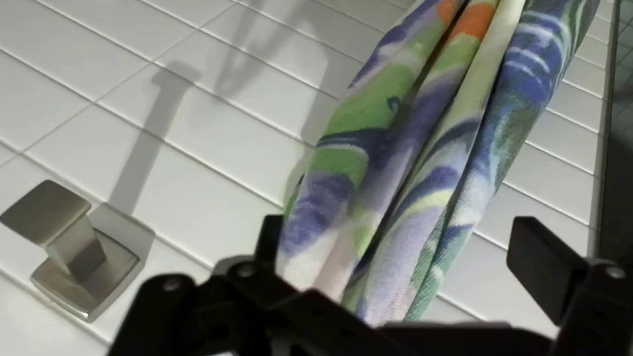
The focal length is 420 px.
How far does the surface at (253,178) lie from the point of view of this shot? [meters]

0.36 m.

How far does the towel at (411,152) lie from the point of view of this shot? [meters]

0.27 m.

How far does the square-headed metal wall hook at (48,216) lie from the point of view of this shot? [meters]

0.21 m.

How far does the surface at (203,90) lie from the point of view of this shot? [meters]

0.41 m.

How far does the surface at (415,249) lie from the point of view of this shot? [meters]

0.23 m.

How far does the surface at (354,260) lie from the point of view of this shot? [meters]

0.23 m.

